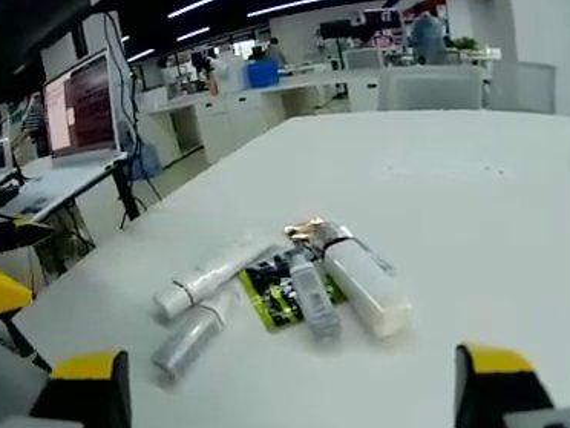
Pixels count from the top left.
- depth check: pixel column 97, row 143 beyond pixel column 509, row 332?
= yes
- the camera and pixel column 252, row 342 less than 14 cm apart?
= no
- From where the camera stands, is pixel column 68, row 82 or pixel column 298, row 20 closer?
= pixel column 68, row 82
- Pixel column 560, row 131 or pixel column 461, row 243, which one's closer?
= pixel column 461, row 243
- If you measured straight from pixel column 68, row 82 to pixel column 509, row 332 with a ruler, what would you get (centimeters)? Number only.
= 93.6
